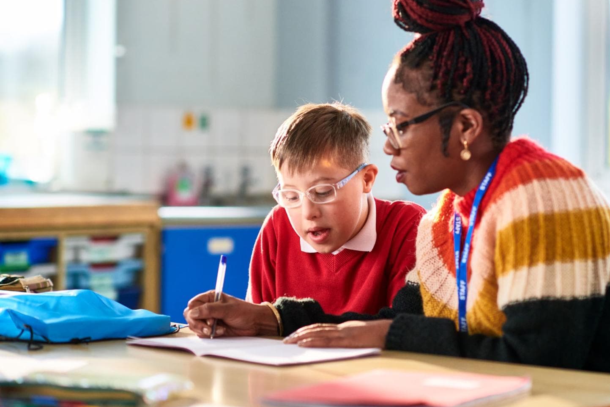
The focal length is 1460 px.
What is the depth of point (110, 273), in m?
4.569
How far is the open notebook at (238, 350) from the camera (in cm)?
198.6
